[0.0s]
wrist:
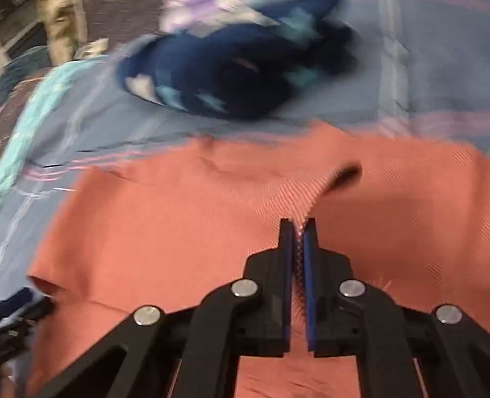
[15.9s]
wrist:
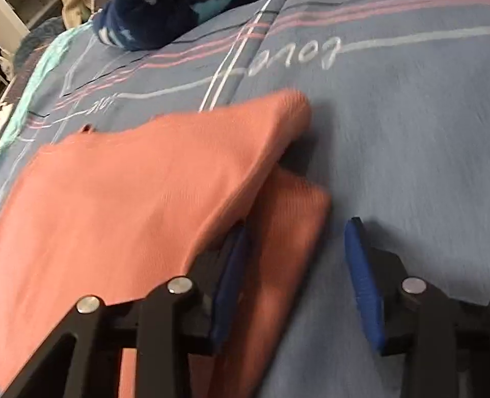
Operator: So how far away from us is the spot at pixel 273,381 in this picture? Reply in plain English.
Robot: Along the camera's viewing axis, the spot at pixel 273,381 is 107 millimeters out.
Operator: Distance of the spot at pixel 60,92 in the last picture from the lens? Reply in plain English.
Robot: The spot at pixel 60,92 in the last picture sits 638 millimeters from the camera.
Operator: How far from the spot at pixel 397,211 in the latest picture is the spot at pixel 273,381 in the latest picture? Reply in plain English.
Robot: A string stretched from the spot at pixel 273,381 in the latest picture to the spot at pixel 397,211 in the latest picture would measure 82 millimeters.
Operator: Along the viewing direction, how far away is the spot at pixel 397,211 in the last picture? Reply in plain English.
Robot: Looking through the camera, the spot at pixel 397,211 in the last picture is about 108 millimeters away.
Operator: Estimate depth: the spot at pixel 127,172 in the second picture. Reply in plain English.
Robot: Seen from the camera, the spot at pixel 127,172 in the second picture lies at a depth of 190 millimeters.
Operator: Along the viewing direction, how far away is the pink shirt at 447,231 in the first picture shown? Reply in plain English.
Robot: The photo places the pink shirt at 447,231 in the first picture shown at a depth of 161 millimeters.
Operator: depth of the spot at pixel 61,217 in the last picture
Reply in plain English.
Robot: The spot at pixel 61,217 in the last picture has a depth from the camera of 215 millimeters.
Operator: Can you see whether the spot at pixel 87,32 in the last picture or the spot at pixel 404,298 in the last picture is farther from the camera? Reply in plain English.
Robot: Of the pair the spot at pixel 87,32 in the last picture and the spot at pixel 404,298 in the last picture, the one farther out is the spot at pixel 87,32 in the last picture.
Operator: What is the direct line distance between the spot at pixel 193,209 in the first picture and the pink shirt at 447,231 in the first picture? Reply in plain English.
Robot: As the crow flies, the spot at pixel 193,209 in the first picture to the pink shirt at 447,231 in the first picture is 191 millimeters.
